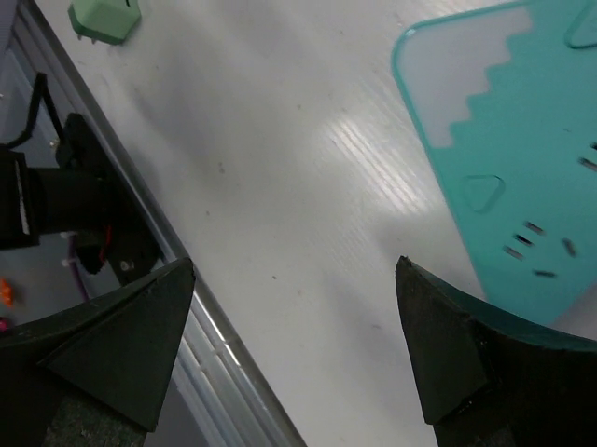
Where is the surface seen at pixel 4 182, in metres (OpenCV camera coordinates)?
(-0.232, -0.030, 0.279)

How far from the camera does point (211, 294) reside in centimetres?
31.2

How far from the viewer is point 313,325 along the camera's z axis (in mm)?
252

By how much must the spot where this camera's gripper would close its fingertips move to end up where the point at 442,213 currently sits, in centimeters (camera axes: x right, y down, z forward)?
(7.9, -2.3, 4.7)

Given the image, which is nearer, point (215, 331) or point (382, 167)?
point (382, 167)

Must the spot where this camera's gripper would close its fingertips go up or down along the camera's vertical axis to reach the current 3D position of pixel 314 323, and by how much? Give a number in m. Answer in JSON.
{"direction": "down", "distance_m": 0.052}

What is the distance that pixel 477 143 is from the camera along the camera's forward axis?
0.146 metres

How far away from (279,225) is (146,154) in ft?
0.554

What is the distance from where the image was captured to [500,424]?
0.069 metres

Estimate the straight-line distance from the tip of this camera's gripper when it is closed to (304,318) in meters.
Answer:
0.119

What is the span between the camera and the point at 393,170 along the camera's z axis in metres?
0.209

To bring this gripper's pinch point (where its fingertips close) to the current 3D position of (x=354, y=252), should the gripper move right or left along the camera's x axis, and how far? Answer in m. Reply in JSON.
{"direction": "right", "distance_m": 0.035}

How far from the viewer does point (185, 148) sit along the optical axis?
312 millimetres

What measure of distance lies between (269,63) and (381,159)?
0.108 m

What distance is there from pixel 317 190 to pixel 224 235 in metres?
0.096

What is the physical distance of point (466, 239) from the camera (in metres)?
0.156

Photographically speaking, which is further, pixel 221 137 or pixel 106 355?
pixel 221 137

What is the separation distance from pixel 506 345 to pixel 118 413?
9.1 cm

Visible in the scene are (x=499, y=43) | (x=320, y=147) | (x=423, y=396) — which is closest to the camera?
(x=423, y=396)

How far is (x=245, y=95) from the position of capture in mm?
267

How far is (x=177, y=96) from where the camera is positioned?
12.22 inches

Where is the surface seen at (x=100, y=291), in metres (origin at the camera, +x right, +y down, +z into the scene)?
(-0.238, 0.082, 0.421)

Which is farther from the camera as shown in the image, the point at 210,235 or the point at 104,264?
the point at 104,264

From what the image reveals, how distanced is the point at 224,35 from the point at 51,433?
0.891ft

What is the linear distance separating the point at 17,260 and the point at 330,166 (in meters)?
0.572

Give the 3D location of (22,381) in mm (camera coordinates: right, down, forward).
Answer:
(-48, 27, 62)

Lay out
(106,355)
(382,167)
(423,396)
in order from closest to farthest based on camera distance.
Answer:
(106,355) < (423,396) < (382,167)
